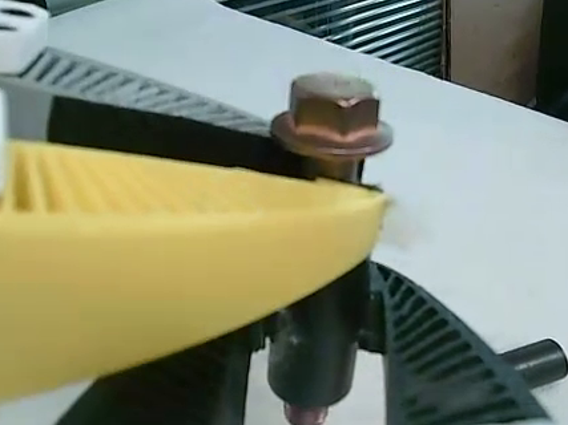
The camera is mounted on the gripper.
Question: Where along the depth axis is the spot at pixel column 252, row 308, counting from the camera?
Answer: Roughly 7.8 centimeters.

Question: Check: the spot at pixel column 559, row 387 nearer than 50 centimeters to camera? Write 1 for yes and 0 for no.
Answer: 1

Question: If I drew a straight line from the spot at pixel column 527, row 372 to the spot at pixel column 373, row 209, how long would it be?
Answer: Roughly 17.4 centimeters.

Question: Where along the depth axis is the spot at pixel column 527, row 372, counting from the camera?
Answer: Roughly 23.7 centimeters.

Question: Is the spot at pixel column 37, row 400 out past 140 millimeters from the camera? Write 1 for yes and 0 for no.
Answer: 1

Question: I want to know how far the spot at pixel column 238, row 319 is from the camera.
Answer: Roughly 7.7 centimeters.

